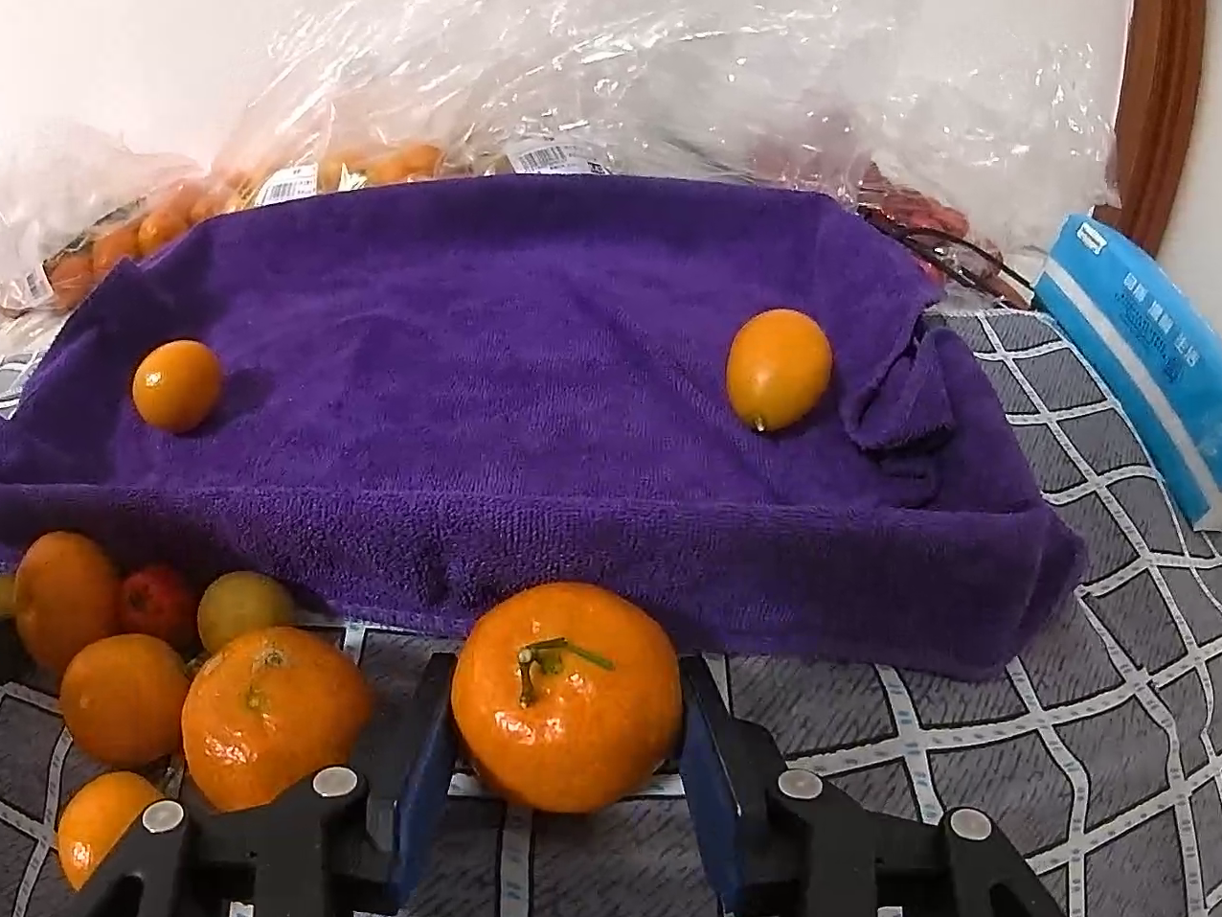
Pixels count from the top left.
### Which way, left or right, should the grey checked cloth near (1033, 781) be dragged across the image to reach the purple towel near (510, 407)?
Left.

### Can you tell whether the grey checked cloth near (1033, 781) is farther from the camera or closer to it than the purple towel near (510, 407)?
Closer.

### The large mandarin near (564, 694) needs to end up where the purple towel near (510, 407) is; how far left/right, up/down and forward/back should it go by the camera's axes?
Left: 1.7cm / up: 6.2cm / forward: 8.9cm.

### Looking at this image, is the large mandarin near (564, 694) narrow enough for a gripper whose fingers open to 2cm? Yes or no?
No.

### Should the grey checked cloth near (1033, 781) go down or up in the frame in order to reach the purple towel near (510, 407)?
Up.

